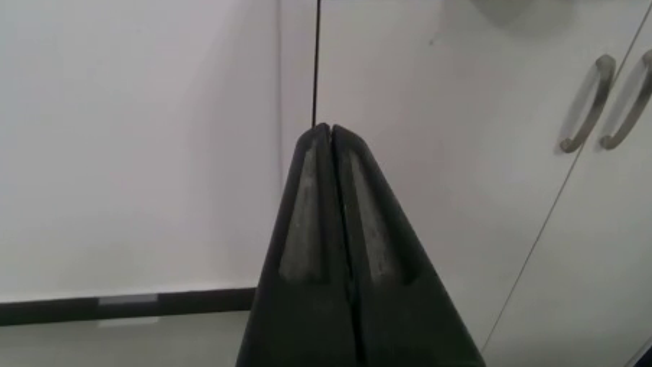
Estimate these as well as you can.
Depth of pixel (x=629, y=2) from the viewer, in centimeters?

The camera is 22.8 centimeters from pixel (x=629, y=2).

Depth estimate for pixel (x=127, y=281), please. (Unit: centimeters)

Approximately 60.3 centimeters.

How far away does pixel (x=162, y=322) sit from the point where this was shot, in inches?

25.1 inches, roughly.

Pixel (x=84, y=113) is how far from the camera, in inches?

About 16.8 inches.

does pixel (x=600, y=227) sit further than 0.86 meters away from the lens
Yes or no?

no

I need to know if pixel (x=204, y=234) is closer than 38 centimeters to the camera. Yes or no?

no

